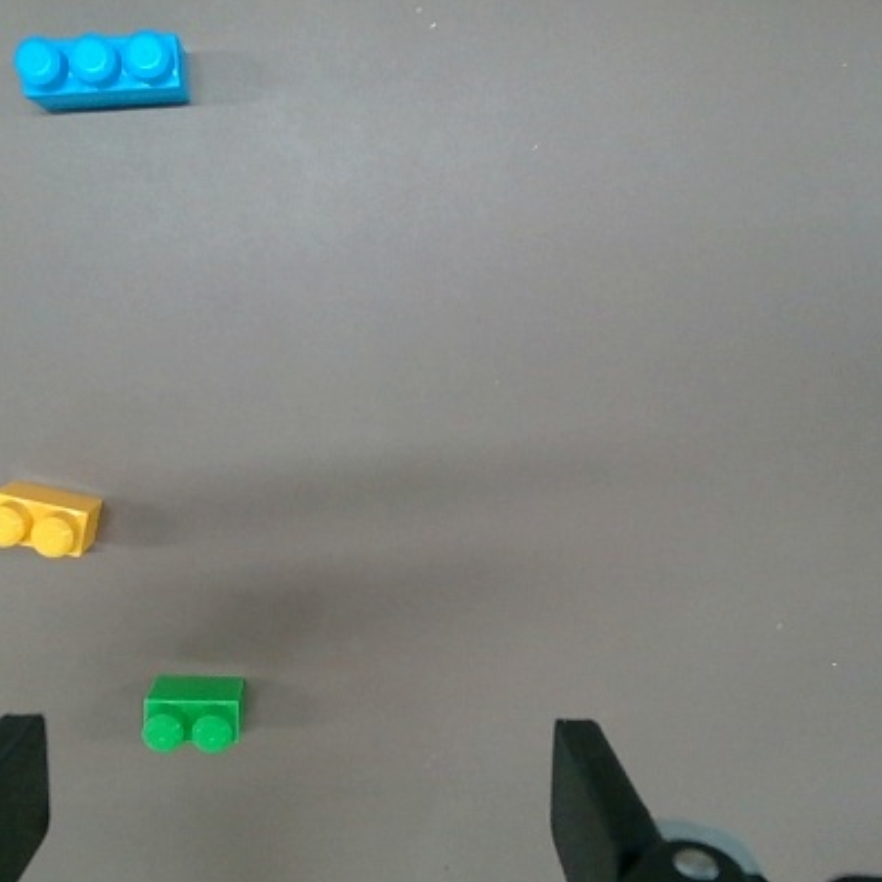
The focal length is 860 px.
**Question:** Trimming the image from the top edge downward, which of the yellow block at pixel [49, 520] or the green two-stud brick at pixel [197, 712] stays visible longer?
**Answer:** the green two-stud brick

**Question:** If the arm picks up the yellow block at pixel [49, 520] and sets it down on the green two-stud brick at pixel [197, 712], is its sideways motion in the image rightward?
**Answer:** yes

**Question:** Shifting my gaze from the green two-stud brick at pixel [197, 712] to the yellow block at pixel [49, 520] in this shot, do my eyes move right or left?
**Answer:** left

